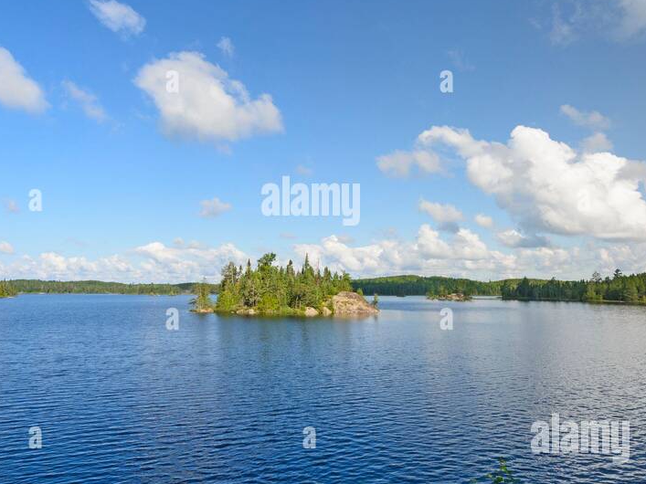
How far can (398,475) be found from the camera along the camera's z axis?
1441 inches

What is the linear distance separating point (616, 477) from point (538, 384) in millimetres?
33467

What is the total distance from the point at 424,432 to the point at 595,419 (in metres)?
18.5

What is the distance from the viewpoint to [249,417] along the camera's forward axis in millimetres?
51858

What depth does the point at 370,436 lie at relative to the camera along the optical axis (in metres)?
45.7

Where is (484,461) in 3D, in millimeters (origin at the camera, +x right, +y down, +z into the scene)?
(12023, 16490, 39125)

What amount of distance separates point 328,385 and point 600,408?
31.4 metres

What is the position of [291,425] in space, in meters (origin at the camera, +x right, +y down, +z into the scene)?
(-3.02, 17.55, 49.47)

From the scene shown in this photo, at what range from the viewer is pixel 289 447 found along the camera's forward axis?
4260 cm

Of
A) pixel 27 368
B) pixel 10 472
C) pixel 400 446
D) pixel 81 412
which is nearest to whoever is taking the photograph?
pixel 10 472

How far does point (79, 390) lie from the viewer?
202 feet

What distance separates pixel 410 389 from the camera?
65.1 meters

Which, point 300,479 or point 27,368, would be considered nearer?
point 300,479

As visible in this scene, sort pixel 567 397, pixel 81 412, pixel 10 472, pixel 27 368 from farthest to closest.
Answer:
pixel 27 368 → pixel 567 397 → pixel 81 412 → pixel 10 472

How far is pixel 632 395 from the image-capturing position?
62482 millimetres

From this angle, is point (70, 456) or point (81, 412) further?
point (81, 412)

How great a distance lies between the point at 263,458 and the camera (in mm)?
39959

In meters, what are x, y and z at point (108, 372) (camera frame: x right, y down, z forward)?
(-31.37, 19.13, 75.07)

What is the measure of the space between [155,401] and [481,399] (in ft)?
120

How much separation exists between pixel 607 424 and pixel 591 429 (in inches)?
128

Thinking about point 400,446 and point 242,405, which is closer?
point 400,446

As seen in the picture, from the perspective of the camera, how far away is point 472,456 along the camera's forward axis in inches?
1585

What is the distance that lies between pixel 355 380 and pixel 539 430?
28981 mm
